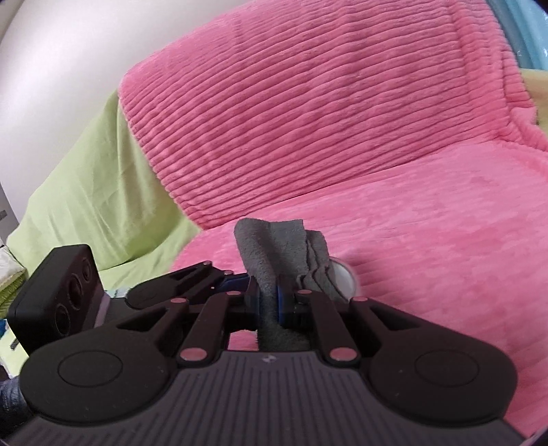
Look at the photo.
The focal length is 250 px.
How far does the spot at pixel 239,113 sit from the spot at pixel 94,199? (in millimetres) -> 541 millimetres
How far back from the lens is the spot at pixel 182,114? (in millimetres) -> 455 millimetres
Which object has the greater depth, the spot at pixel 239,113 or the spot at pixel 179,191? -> the spot at pixel 179,191
